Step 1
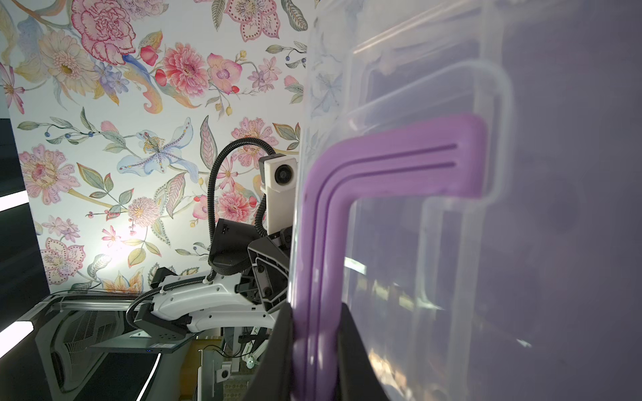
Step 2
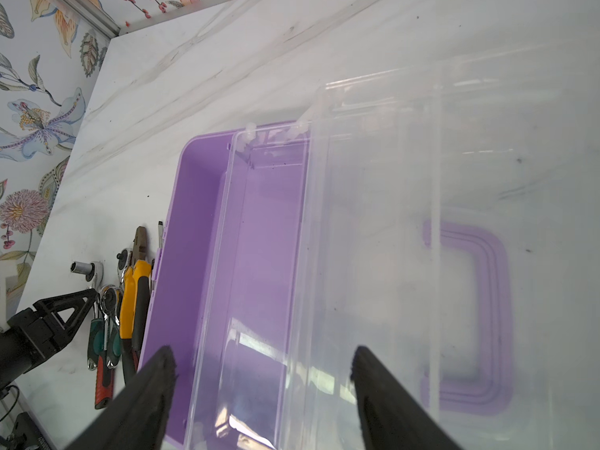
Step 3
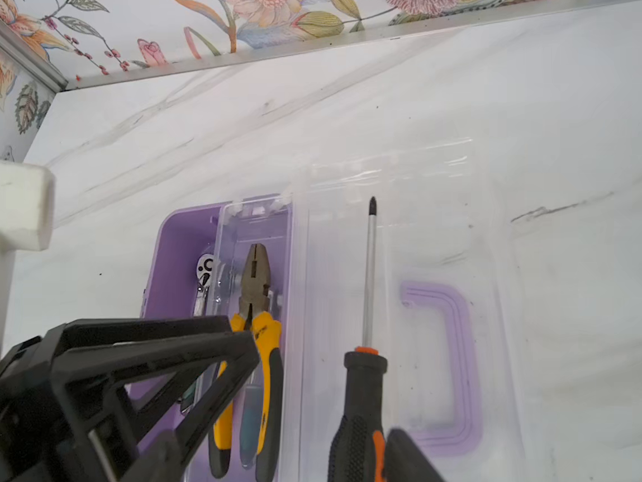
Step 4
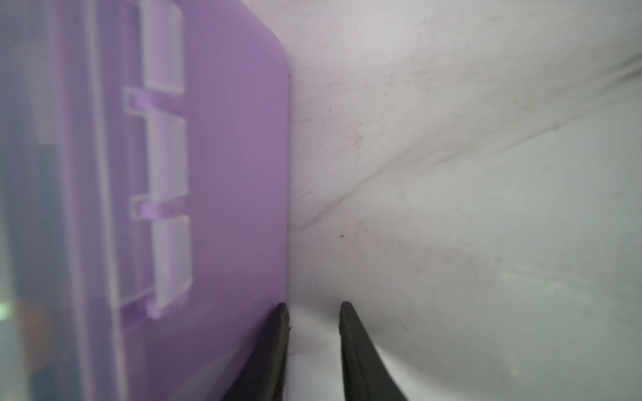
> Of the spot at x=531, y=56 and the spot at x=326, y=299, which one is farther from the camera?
The spot at x=326, y=299.
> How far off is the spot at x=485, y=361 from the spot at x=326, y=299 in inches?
The distance is about 2.3 in.
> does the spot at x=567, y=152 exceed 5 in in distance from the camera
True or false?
False
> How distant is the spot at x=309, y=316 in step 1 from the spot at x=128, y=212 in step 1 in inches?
That's roughly 34.7 in.
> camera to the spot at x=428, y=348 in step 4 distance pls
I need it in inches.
That's 3.3 in.
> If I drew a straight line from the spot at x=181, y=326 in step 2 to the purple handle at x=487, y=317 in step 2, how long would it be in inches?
Roughly 10.4 in.
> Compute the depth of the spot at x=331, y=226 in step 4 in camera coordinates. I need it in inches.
Around 3.8 in.
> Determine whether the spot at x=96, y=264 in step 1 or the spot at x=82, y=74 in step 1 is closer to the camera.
The spot at x=82, y=74 in step 1 is in front.
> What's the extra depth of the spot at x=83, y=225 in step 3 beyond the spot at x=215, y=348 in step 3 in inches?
14.4 in more distance.
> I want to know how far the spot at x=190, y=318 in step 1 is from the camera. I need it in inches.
I'd say 15.6 in.
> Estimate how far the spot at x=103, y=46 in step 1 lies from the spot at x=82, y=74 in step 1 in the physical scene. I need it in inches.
Around 3.6 in, point to point.
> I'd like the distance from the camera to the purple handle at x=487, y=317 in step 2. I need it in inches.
Approximately 8.8 in.
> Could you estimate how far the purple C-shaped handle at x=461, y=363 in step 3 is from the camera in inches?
Its depth is about 12.7 in.
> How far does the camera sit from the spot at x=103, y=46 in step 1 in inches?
I'd say 23.8 in.
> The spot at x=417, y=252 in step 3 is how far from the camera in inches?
Roughly 14.5 in from the viewpoint.
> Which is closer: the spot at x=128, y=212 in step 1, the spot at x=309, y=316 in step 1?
That would be the spot at x=309, y=316 in step 1.
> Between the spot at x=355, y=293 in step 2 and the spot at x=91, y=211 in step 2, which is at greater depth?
The spot at x=91, y=211 in step 2.
